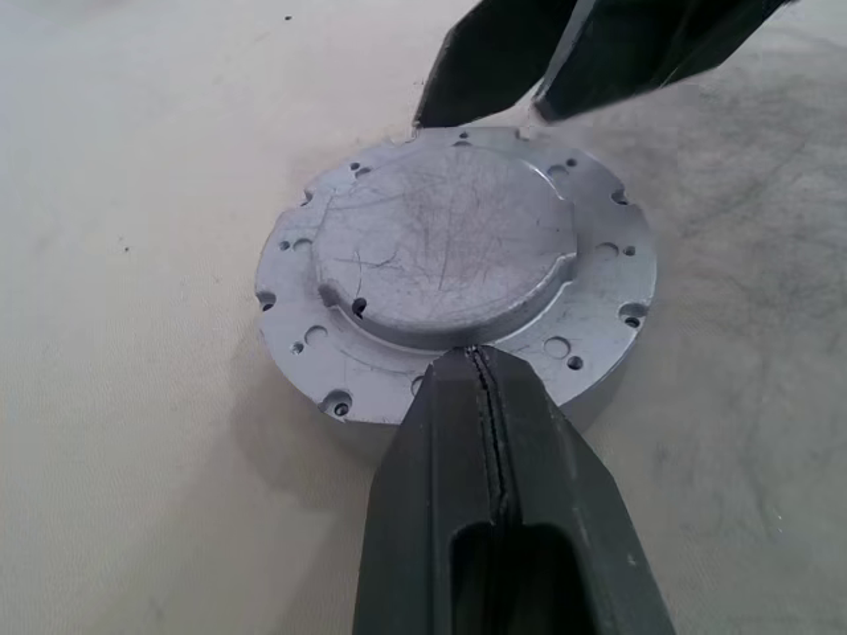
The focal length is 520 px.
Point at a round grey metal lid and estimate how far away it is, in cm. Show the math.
Location: (454, 237)
Edge pixels: (258, 287), (654, 259)
Size in pixels = √((654 - 258)² + (287 - 259)²) = 397 px
Actual size ≈ 9.5 cm
Distance = focal length · actual size / size in pixels = 520 · 9.5 / 397 = 12.4 cm
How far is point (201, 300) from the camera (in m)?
0.174
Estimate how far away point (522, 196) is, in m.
0.128
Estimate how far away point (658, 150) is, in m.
0.189
